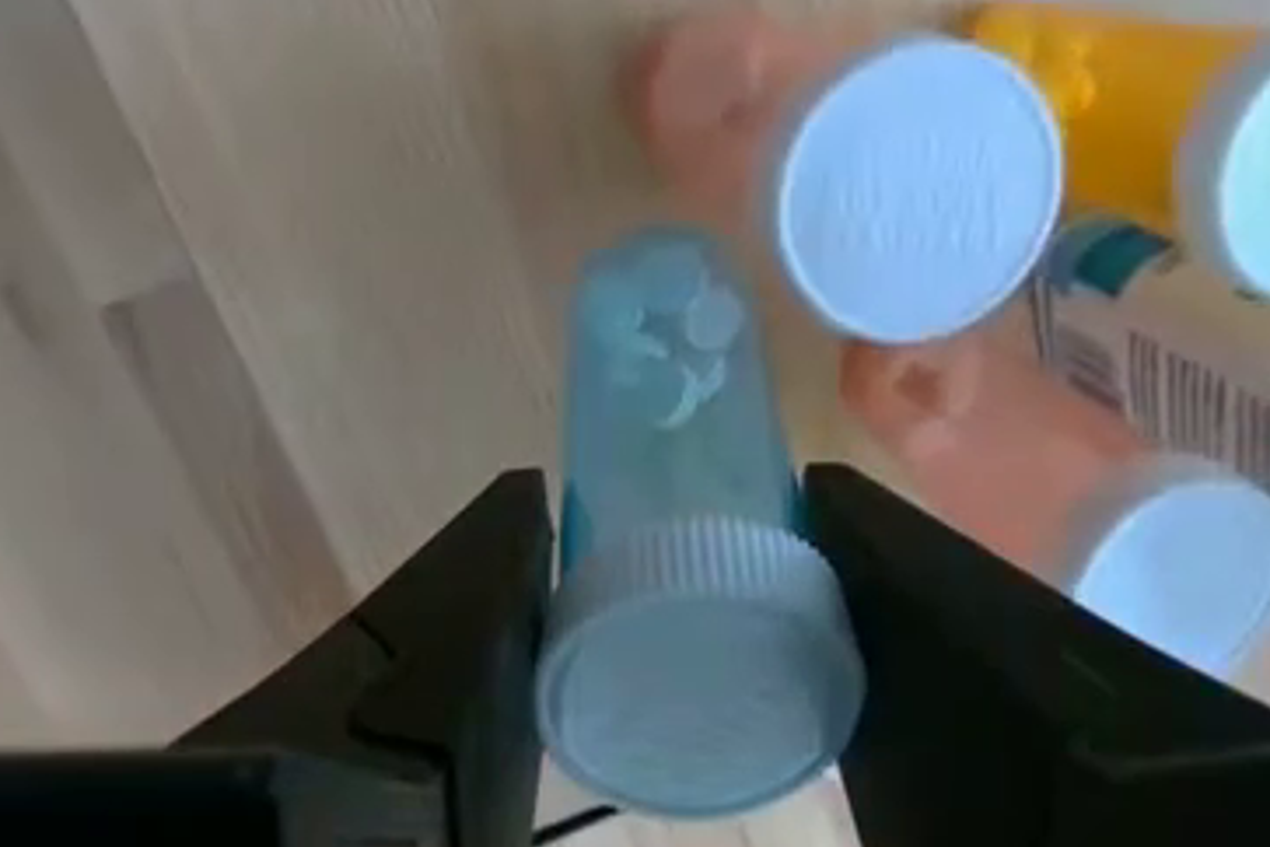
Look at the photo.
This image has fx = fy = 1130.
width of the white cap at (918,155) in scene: 1 inch
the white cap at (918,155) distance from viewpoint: 4 inches
